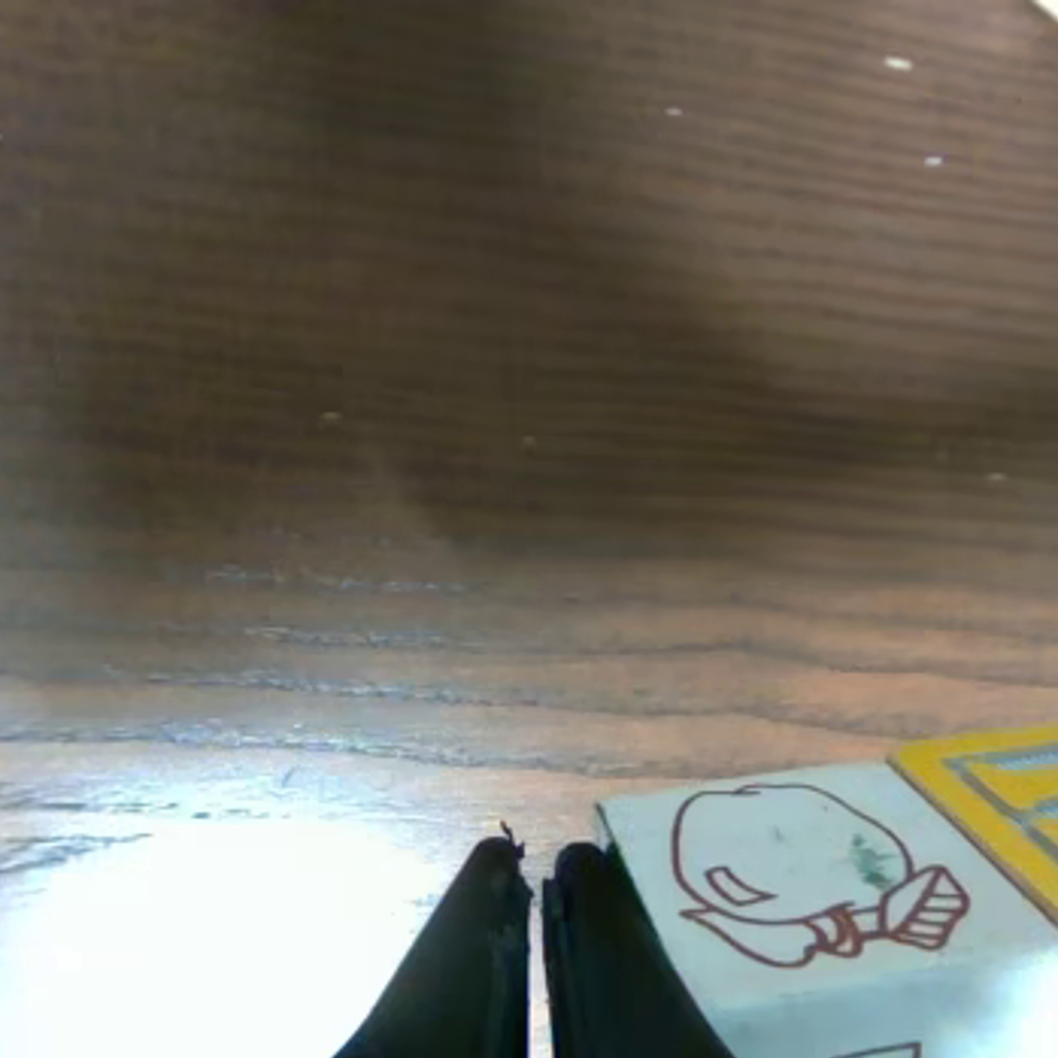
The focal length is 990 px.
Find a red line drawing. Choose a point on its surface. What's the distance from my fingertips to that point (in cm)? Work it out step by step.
Where the fingertips would meet: pixel (530, 897), depth ~ 9.5 cm
Red line drawing: pixel (801, 892), depth ~ 8.4 cm
Ahead = object depth - fingertip depth = 8.4 - 9.5 = -1.1 cm
Right of the fingertips ~ 2.3 cm
Down from the fingertips ~ -0.4 cm
Straight-line distance = sqrt(ahead**2 + right**2 + down**2) = sqrt((-1.1)**2 + 2.3**2 + (-0.4)**2) = 2.6 cm
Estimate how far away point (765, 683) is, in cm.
17.4
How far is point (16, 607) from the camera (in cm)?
13.8
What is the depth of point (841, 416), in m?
0.174
